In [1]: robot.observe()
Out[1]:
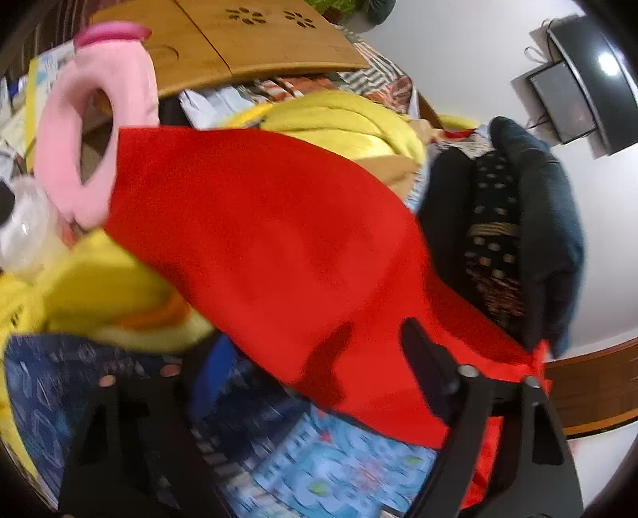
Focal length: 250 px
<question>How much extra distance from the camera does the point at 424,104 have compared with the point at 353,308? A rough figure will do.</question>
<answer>~51 centimetres</answer>
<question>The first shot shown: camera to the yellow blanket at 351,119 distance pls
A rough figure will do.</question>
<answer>~17 centimetres</answer>
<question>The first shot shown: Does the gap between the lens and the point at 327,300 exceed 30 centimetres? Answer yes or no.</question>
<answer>no</answer>
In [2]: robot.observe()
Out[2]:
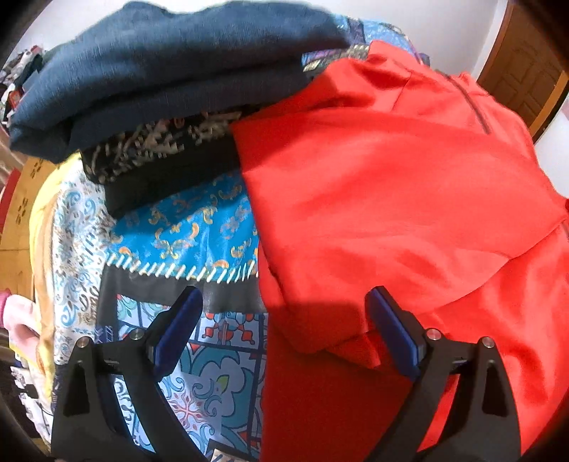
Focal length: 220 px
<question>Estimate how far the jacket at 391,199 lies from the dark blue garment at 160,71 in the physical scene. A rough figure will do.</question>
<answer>~16 centimetres</answer>
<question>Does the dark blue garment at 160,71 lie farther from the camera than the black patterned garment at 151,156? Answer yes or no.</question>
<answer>no</answer>
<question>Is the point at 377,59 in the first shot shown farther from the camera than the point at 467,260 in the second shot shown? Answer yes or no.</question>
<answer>yes</answer>
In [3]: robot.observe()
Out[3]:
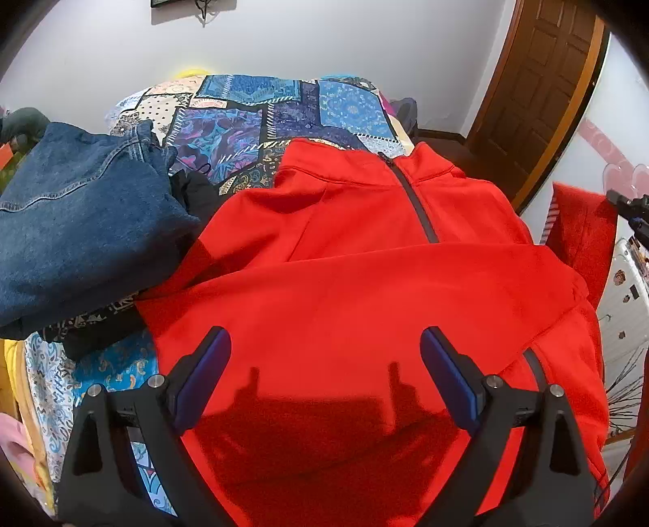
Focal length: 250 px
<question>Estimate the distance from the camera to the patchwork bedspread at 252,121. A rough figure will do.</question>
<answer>~42 centimetres</answer>
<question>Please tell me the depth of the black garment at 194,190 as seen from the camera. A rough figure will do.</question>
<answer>~29 centimetres</answer>
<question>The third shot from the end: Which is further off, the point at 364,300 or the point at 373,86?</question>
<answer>the point at 373,86</answer>
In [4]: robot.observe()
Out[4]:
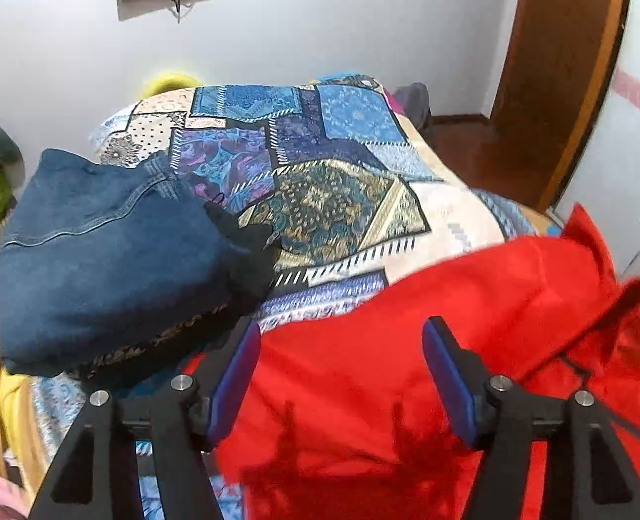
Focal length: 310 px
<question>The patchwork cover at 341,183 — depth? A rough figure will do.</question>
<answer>~38 centimetres</answer>
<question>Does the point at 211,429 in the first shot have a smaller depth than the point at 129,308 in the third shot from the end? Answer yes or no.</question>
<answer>yes</answer>
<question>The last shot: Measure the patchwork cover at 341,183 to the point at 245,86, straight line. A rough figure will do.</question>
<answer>~47 centimetres</answer>
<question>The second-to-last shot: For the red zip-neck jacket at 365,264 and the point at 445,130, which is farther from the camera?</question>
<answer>the point at 445,130</answer>
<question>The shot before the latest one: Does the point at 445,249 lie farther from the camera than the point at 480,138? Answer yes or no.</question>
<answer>no</answer>
